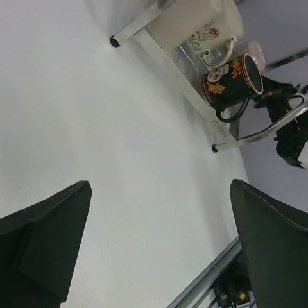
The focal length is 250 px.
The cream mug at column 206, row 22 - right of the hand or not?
Yes

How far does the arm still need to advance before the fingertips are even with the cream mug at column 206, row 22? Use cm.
42.5 centimeters

